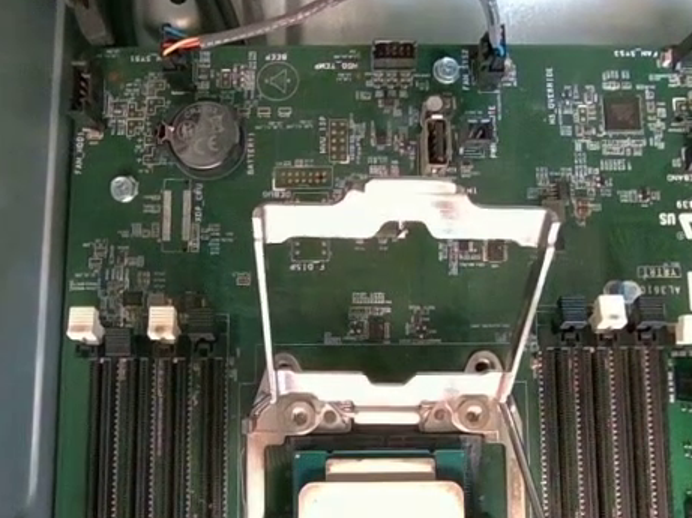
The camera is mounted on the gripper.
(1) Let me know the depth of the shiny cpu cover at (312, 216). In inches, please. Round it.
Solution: 5in
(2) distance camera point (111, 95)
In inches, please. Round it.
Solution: 7in
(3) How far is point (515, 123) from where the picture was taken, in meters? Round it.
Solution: 0.18m
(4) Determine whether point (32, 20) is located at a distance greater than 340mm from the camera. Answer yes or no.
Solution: no
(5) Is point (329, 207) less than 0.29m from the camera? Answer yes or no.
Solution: yes
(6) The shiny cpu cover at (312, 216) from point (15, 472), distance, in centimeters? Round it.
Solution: 10cm
